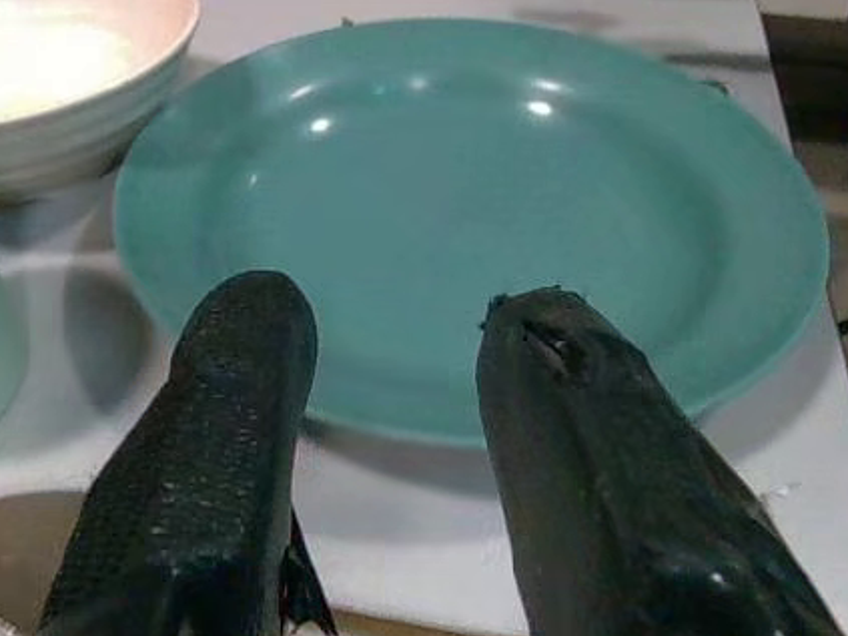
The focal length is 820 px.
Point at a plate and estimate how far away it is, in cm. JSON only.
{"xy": [426, 169], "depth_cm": 32.5}
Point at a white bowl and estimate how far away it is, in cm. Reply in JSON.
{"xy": [47, 53], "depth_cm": 37.7}
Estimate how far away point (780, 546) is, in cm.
6.0
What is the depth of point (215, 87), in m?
0.33
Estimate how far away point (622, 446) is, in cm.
6.6
